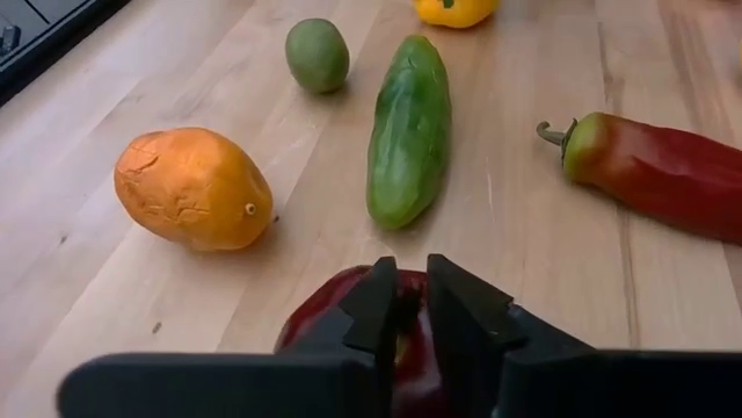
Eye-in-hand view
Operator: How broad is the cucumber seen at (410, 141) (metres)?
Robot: 0.044m.
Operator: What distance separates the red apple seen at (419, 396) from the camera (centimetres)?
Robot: 9.6cm.
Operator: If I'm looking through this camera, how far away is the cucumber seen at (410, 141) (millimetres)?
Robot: 200mm.
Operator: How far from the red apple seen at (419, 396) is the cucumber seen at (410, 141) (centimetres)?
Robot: 13.4cm.
